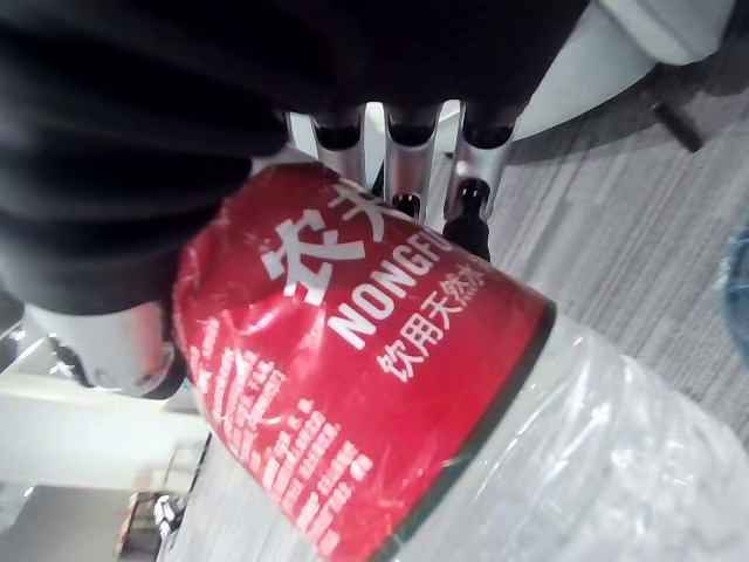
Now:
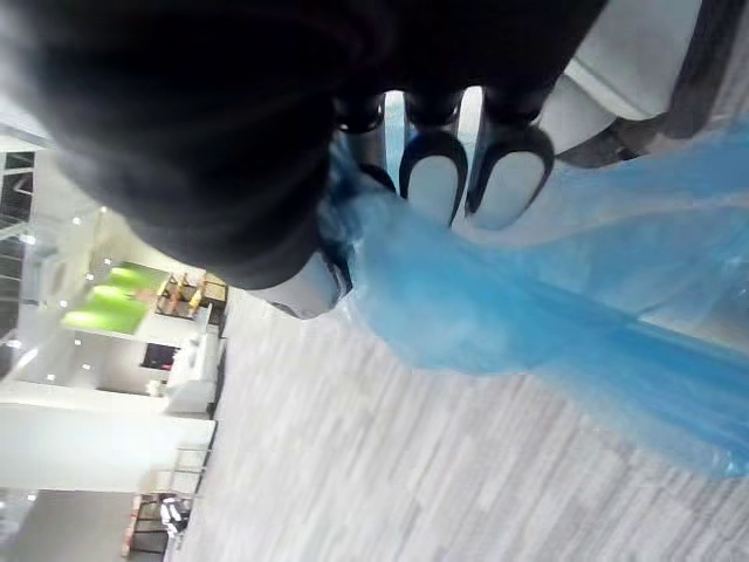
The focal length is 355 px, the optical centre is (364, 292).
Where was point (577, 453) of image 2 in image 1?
hidden
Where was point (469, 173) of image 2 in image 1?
moved
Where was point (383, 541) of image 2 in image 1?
hidden
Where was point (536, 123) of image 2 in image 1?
on the gripper
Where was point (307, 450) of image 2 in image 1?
hidden
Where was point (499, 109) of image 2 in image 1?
on the gripper
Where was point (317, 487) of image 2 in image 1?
hidden
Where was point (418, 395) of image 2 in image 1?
hidden
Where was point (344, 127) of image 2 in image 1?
moved
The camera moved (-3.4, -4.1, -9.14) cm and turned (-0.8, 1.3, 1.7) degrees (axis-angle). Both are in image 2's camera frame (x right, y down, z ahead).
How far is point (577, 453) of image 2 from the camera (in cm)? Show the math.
In image 1: hidden, so can't triangulate
Estimated depth ≈ 62.7 cm
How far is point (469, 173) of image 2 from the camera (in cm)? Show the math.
In image 1: it moved, so can't triangulate
Estimated depth ≈ 10.7 cm
